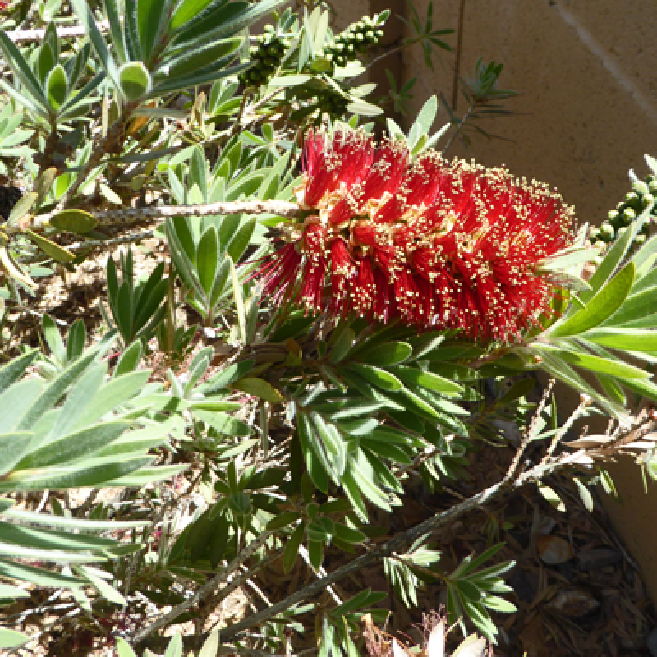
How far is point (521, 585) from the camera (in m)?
0.543
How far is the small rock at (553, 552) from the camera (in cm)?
56.2
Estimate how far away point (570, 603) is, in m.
0.534
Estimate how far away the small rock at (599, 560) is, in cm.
56.4
